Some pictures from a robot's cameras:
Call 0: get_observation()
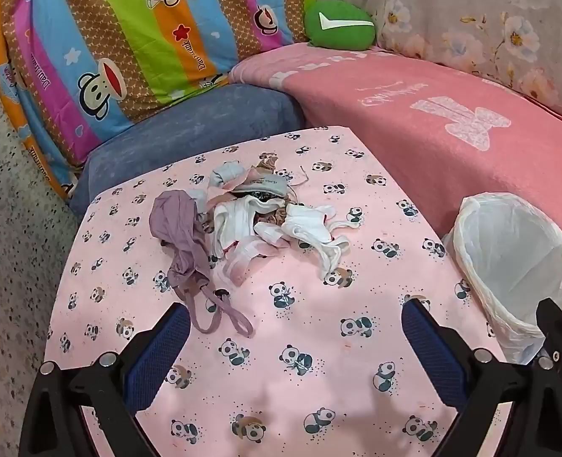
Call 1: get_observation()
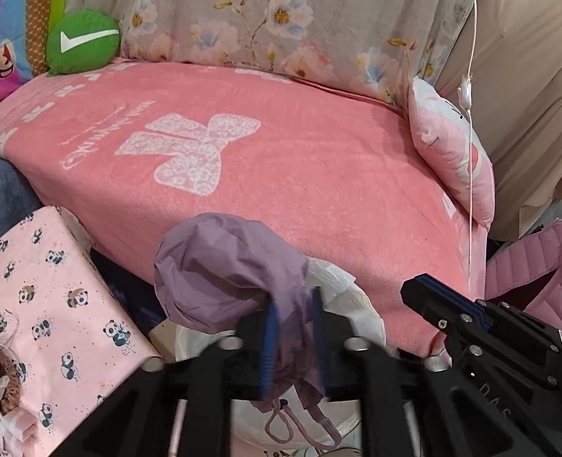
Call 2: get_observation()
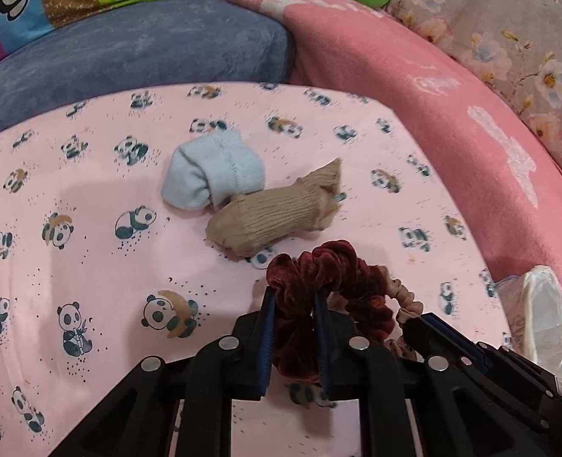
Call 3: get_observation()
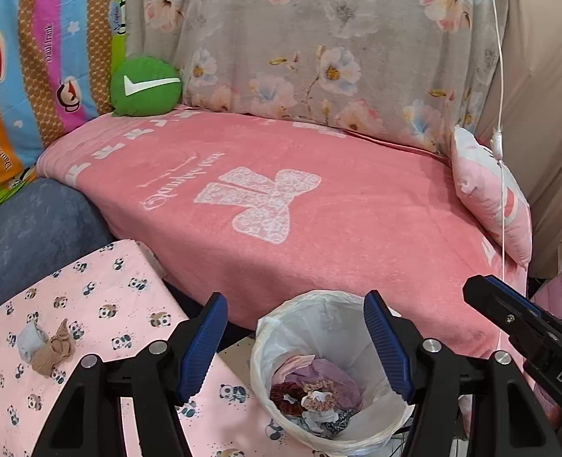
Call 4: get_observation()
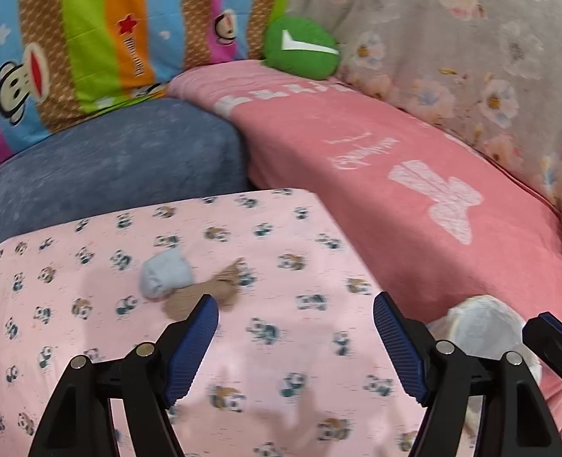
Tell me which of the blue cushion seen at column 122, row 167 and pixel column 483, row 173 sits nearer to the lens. blue cushion seen at column 122, row 167
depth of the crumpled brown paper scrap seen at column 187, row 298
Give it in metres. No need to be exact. 0.26
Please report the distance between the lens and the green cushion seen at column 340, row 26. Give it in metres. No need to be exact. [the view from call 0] 0.92
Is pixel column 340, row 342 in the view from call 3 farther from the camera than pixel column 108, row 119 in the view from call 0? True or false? false
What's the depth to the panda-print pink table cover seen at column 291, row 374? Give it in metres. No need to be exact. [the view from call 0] 0.24
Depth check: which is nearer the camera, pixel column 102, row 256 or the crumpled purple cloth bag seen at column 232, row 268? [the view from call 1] crumpled purple cloth bag seen at column 232, row 268
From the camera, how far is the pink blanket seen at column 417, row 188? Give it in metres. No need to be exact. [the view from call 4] 0.47
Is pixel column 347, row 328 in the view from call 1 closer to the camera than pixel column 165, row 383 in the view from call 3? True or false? false
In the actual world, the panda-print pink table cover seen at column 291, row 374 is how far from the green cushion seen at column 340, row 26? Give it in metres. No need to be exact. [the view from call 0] 1.31
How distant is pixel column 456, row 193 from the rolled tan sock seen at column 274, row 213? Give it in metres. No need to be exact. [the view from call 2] 0.36
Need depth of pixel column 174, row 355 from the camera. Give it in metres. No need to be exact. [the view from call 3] 0.08
